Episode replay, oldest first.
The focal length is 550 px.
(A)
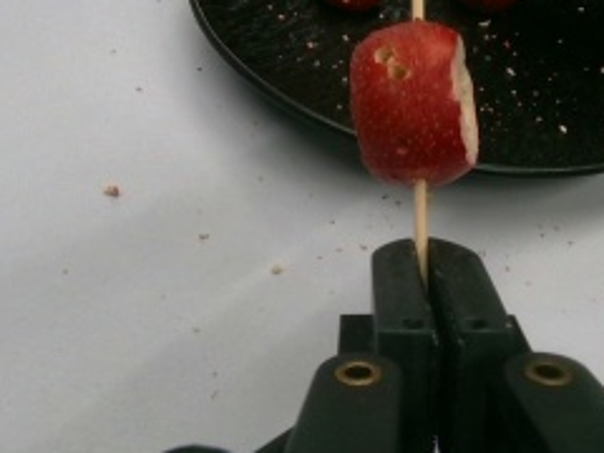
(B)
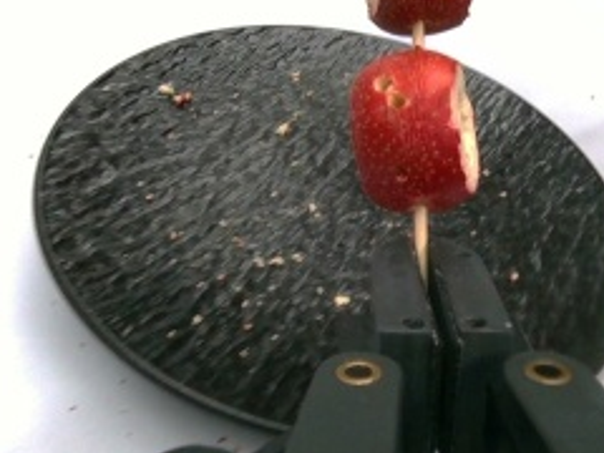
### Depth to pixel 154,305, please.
155 mm or so.

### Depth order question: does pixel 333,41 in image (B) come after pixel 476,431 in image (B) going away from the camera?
yes

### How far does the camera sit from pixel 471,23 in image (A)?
About 228 mm from the camera.

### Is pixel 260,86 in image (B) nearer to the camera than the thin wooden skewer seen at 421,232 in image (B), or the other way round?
The thin wooden skewer seen at 421,232 in image (B) is the nearer one.

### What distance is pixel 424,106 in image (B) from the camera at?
The camera is 91 mm from pixel 424,106 in image (B).

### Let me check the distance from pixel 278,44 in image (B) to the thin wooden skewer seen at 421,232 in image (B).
About 188 mm.

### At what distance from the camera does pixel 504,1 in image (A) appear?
227 mm from the camera.

